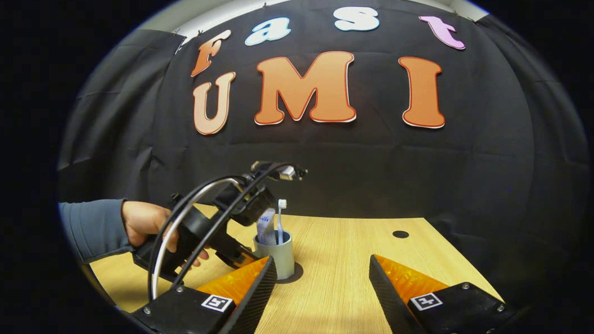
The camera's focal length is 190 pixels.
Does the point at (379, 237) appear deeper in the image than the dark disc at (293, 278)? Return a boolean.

true

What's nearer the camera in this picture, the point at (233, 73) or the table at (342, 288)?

the table at (342, 288)

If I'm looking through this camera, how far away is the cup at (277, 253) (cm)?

approximately 32.0 centimeters

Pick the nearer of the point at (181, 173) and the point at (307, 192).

the point at (307, 192)

